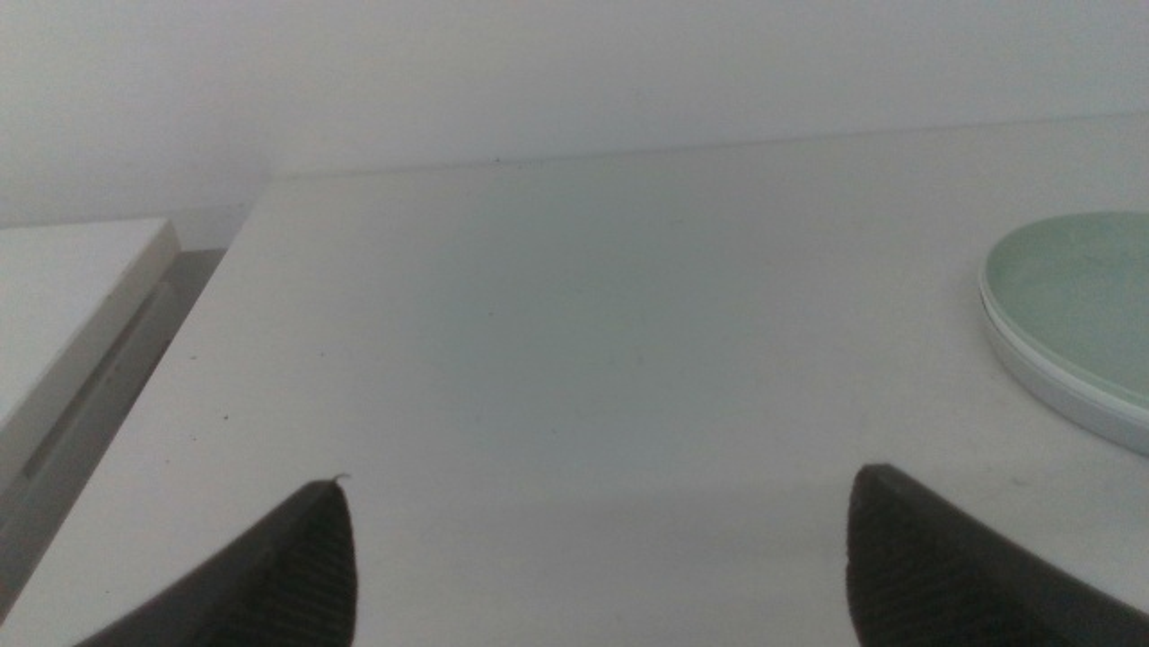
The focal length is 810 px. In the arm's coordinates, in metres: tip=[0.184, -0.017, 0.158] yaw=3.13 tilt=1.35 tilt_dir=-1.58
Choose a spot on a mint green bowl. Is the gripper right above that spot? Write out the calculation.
Mint green bowl: at (1067, 266)
Where the gripper would land: below the picture
Gap right in the picture ≈ 0.248 m
Gap up in the picture ≈ 0.279 m
Picture right, in the arm's axes = (cos(yaw), sin(yaw)) = (cos(3.13), sin(3.13)) = (-1.000, 0.012)
Picture up, in the arm's axes = (-sin(yaw), cos(yaw)) = (-0.012, -1.000)
Move = gap right × picture right + gap up × picture up = 0.248 × (-1.000, 0.012) + 0.279 × (-0.012, -1.000) = (-0.251, -0.276) m
New position = tip + move = (0.184, -0.017) + (-0.251, -0.276) = (-0.067, -0.293) m
Length of the move = √((-0.251)² + (-0.276)²) = 0.373 m
Lined up (within 0.02 m)? 0.373 ≥ 0.02, so no
